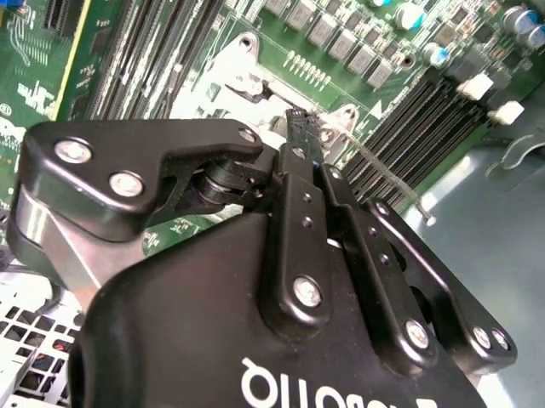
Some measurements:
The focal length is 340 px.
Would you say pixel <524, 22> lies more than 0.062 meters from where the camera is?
yep

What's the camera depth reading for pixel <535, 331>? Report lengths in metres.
The camera is 0.112 meters from pixel <535, 331>.

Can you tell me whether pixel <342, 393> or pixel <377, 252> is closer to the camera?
It looks like pixel <342, 393> is nearer.

